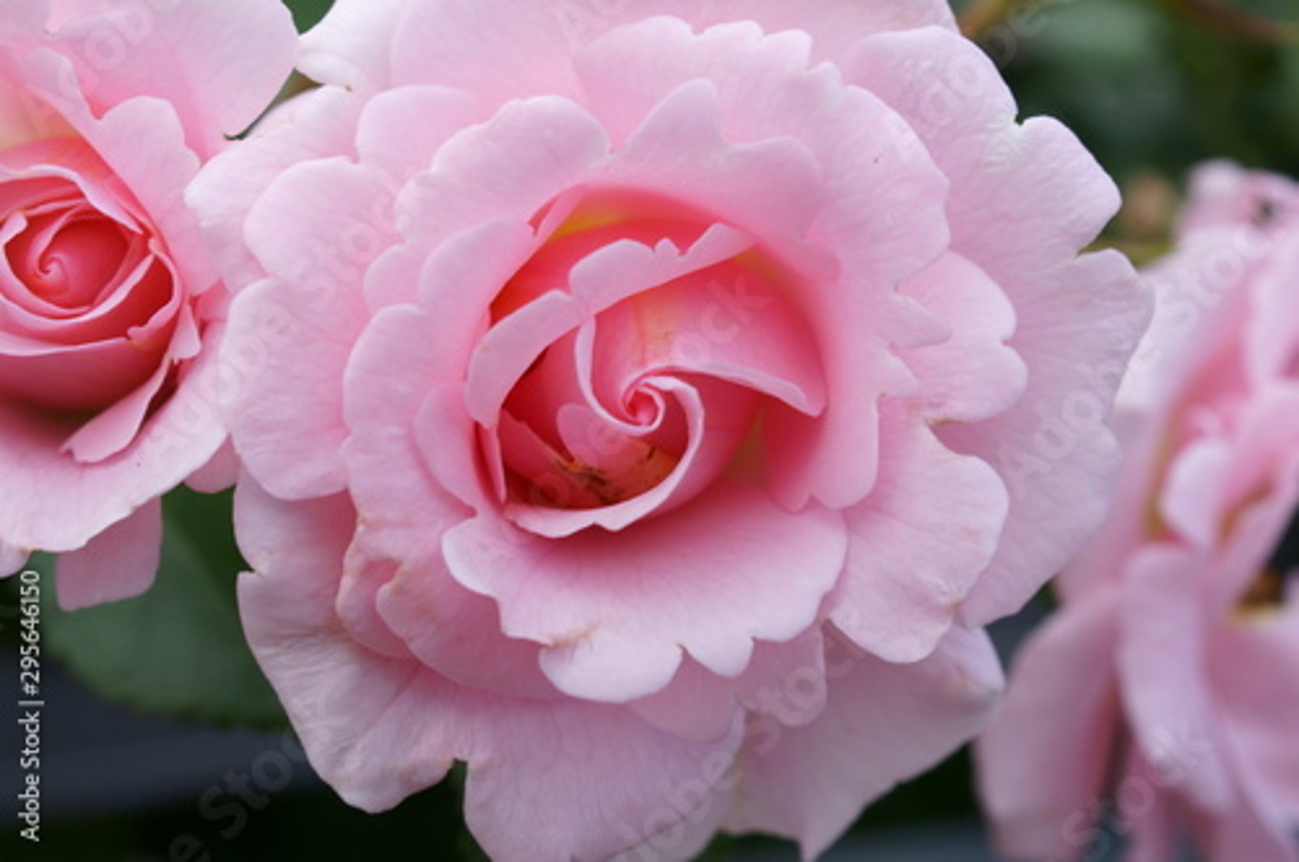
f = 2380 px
Operator: Is the green leaf located at (x=172, y=629) in front of the inner spiral of rose located at (x=637, y=364), as seen from the camera?
[A] Yes [B] No
Robot: B
Operator: Q: distance between the soft pink gradient petal located at (x=648, y=595) and the green leaf located at (x=172, y=629)?
[A] 10 cm [B] 5 cm
Robot: A
Operator: depth of the soft pink gradient petal located at (x=648, y=595)
[A] 22 cm [B] 37 cm
Robot: A
Operator: Based on this photo, what's the distance between the inner spiral of rose located at (x=637, y=364) and the spot at pixel (x=183, y=234)?
[A] 2 cm [B] 1 cm [C] 4 cm
Robot: C
Operator: the depth at the spot at pixel (x=380, y=572)?
[A] 22 cm [B] 44 cm
Robot: A
Operator: Work out how far the spot at pixel (x=318, y=598) is from the spot at pixel (x=1037, y=411).
[A] 11 cm [B] 7 cm [C] 24 cm [D] 16 cm
Robot: B
Operator: Where along the depth axis is the spot at pixel (x=1037, y=411), counting from the camera?
[A] 69 cm [B] 23 cm [C] 14 cm [D] 40 cm
Robot: B
Operator: Need depth of the spot at pixel (x=183, y=234) from the camera.
[A] 41 cm [B] 22 cm
Robot: B
